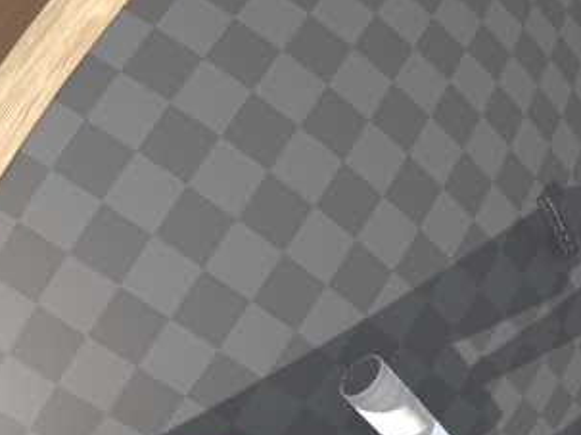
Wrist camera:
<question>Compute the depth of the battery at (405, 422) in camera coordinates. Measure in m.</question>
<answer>about 0.158m</answer>
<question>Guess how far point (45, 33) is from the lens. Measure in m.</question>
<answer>about 0.854m</answer>
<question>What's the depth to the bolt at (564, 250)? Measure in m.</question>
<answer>about 0.197m</answer>
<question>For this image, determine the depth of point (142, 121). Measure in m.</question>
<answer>about 0.148m</answer>
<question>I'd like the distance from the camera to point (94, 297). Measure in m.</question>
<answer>about 0.142m</answer>
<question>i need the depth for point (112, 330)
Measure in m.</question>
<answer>about 0.143m</answer>
